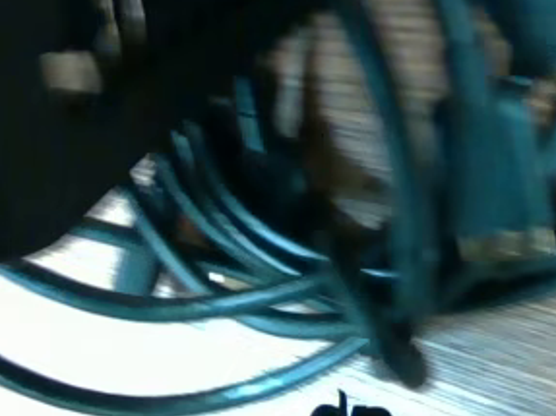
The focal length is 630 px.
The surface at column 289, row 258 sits 14.2 centimetres from the camera.
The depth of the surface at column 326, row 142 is 14.6 centimetres.
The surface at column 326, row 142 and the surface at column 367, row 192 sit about 1.6 centimetres from each other.
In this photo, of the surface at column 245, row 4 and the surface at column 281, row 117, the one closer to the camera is the surface at column 245, row 4.
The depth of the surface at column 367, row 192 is 14.1 centimetres.
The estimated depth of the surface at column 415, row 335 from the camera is 13.9 centimetres.
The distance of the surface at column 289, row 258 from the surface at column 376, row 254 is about 2.0 centimetres.
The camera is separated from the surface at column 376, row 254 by 13.5 centimetres.
